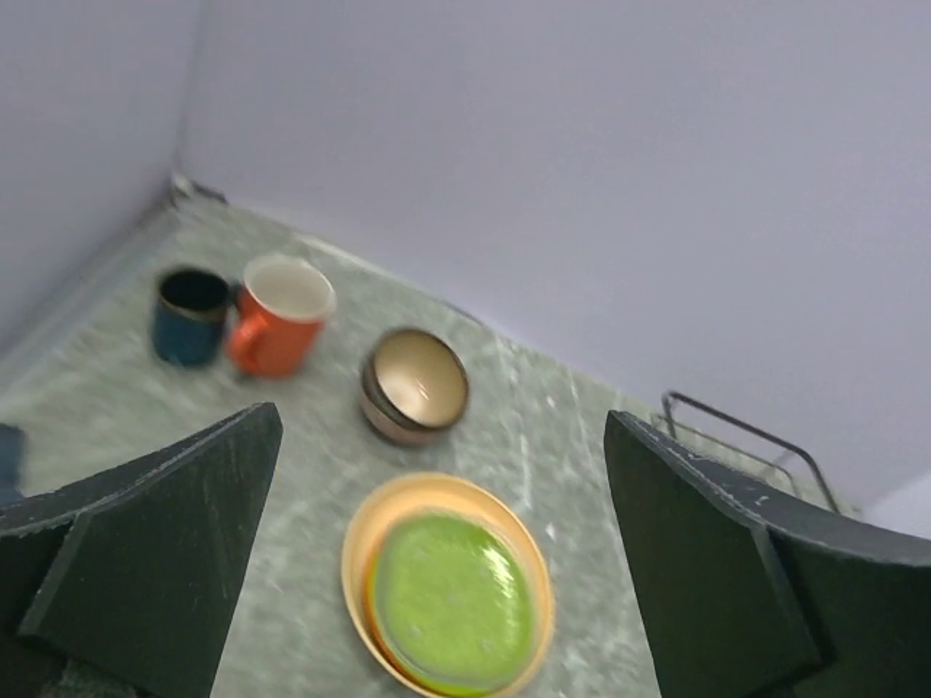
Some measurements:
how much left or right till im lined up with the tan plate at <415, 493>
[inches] left: 1.7
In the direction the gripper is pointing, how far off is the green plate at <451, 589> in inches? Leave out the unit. 2.7
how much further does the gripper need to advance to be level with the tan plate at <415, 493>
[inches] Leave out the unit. 6.4
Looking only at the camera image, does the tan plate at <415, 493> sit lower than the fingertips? yes
